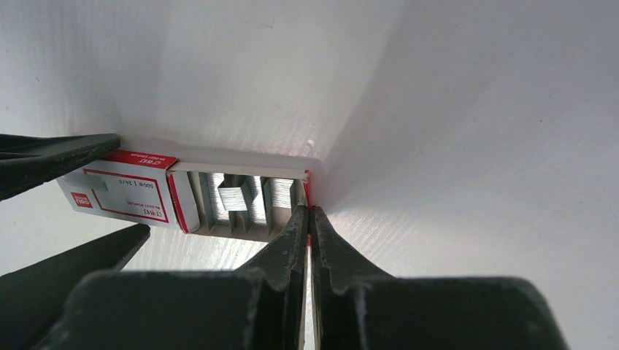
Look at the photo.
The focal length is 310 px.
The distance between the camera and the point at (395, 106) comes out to 120mm.
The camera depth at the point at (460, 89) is 112mm.
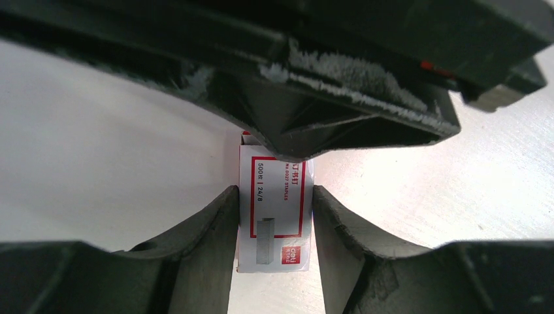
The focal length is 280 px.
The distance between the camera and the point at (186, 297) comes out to 63mm.
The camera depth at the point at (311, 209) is 144mm.
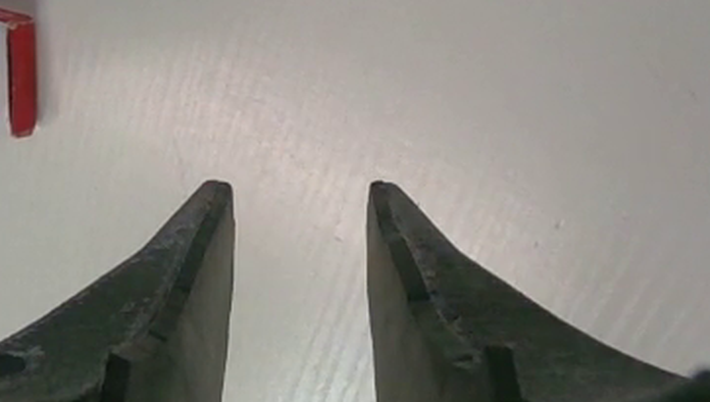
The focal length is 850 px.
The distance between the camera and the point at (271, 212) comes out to 247mm.
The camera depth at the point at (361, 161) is 228mm.
